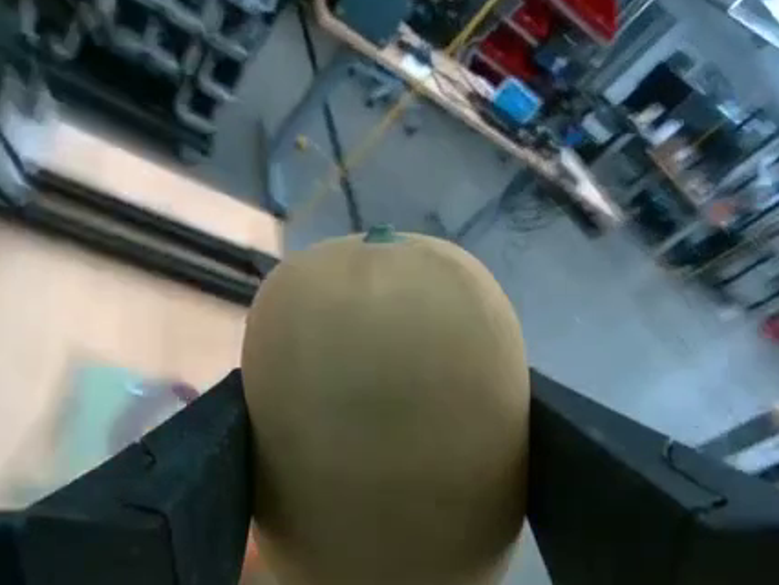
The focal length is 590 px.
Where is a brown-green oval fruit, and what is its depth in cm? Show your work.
Location: (384, 370)
Edges: (253, 423), (527, 423)
Size in the image = 527 − 253 = 274 px
True size ≈ 4.1 cm
Depth = focal length × true size / size in the image = 590 × 4.1 / 274 = 8.8 cm
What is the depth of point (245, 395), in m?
0.091
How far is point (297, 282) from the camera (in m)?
0.089
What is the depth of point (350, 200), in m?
2.769
